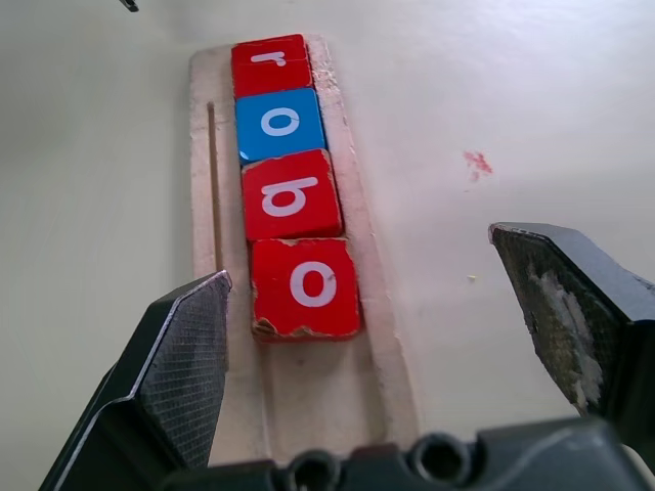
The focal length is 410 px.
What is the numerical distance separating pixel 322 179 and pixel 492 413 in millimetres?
87

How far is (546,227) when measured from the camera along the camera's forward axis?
82 millimetres

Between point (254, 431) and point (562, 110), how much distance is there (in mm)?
165

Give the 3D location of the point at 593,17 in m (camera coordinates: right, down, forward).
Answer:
(0.124, -0.105, 0.184)

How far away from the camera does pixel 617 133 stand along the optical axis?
0.512 feet

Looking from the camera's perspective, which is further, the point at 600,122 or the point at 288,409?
the point at 600,122

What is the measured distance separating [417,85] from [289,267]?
0.335 feet

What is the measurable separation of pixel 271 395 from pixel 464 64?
155mm

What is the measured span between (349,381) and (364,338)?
0.043ft

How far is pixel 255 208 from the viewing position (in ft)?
0.43

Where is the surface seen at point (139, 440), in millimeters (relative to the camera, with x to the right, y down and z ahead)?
(-29, 31, 63)

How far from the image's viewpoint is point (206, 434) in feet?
0.26

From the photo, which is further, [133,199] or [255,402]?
[133,199]

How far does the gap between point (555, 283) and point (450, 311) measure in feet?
0.18

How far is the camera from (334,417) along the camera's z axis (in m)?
0.11

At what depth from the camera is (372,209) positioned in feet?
0.47

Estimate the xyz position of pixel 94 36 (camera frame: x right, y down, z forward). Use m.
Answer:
(-0.108, -0.099, 0.188)

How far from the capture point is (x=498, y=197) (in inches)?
5.71

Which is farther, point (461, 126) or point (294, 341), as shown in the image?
point (461, 126)

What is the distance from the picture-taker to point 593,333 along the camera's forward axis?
0.07m

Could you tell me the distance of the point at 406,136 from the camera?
0.16m
